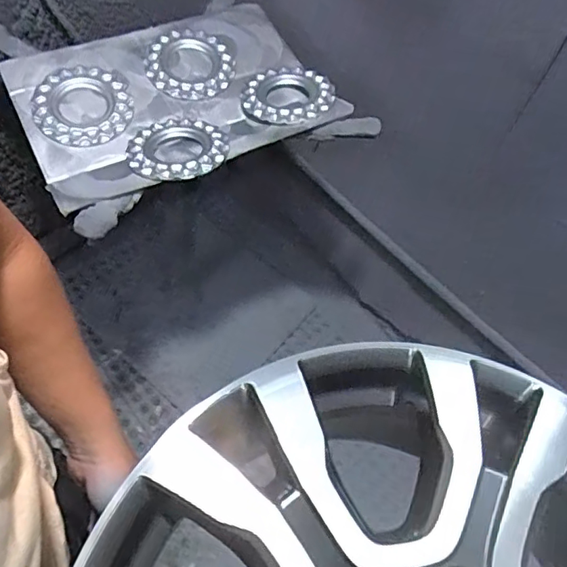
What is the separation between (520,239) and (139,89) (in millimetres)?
852

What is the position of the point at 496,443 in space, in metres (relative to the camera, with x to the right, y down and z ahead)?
(0.179, 0.134, 0.462)

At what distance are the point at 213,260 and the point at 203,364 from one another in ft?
1.449

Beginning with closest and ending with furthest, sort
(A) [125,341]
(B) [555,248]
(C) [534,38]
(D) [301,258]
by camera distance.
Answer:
1. (C) [534,38]
2. (B) [555,248]
3. (A) [125,341]
4. (D) [301,258]

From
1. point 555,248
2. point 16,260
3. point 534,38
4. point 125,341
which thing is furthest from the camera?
point 125,341

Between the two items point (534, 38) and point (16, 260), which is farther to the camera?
point (534, 38)

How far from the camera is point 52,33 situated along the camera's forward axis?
1101 mm

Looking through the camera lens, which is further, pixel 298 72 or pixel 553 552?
pixel 298 72

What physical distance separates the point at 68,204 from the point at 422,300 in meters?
0.946

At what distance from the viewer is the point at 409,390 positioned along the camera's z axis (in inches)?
18.37

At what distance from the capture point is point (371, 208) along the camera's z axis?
1.334m

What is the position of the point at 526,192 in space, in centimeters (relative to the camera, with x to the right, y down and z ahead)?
(48.3, -18.3, 107.1)

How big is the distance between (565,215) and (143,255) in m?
1.068

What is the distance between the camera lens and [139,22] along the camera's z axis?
1.243 metres

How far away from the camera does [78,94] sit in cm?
89.7

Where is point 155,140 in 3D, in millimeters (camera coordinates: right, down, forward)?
(-219, -244, 879)

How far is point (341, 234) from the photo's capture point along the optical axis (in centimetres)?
145.6

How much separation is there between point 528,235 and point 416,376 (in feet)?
2.682

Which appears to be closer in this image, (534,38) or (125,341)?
(534,38)

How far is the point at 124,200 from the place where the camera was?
2.582 feet

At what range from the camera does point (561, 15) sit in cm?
67.1

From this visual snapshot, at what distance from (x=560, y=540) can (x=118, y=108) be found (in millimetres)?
851

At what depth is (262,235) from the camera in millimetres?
1637
